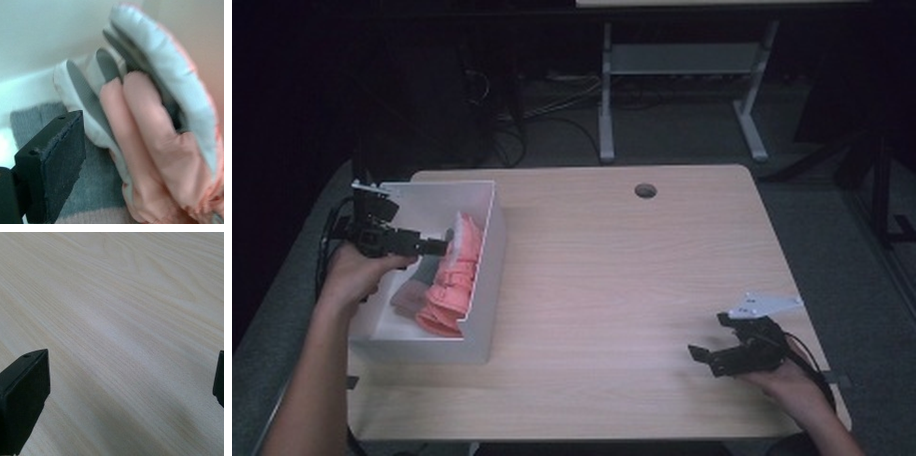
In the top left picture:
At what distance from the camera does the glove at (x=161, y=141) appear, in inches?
5.9 inches
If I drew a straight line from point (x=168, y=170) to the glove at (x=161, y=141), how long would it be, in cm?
2.0 centimetres
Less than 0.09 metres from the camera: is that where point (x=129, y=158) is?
no
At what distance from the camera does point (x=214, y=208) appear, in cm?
14.1 centimetres
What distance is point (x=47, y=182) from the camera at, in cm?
7.0 centimetres
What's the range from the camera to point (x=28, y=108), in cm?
24.4 centimetres
